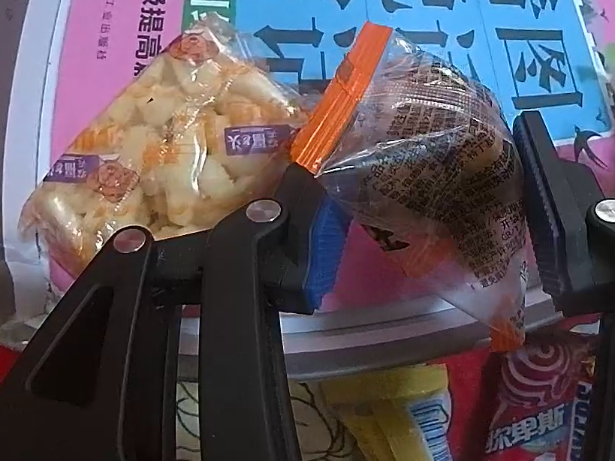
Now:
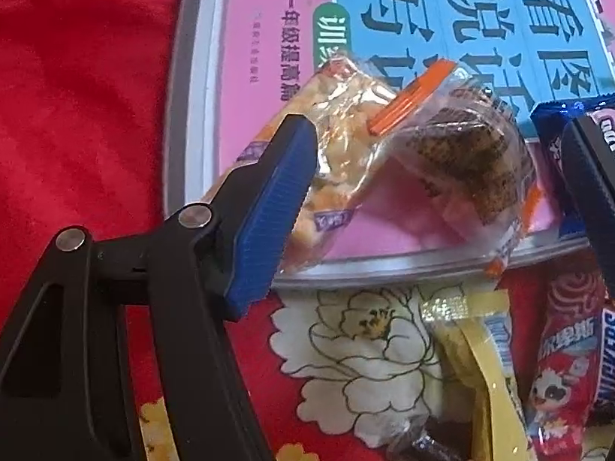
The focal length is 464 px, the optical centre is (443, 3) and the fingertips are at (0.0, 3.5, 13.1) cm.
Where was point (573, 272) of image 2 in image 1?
[538, 344]
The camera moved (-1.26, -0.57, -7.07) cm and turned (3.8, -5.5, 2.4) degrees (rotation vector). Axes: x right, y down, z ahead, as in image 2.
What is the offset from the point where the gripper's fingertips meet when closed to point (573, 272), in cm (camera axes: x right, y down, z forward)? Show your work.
Same point in image 1: (538, 344)
Lens distortion: too large to triangulate
Depth: about 18.0 cm
Right of the camera: about 5.9 cm
Down from the camera: about 12.3 cm
From the fingertips = (right, down, depth) - fingertips = (5.9, 12.3, 18.0) - (0.0, 3.5, 13.1) = (5.9, 8.8, 4.9) cm
If I closed now, would that point be between the fingertips? no
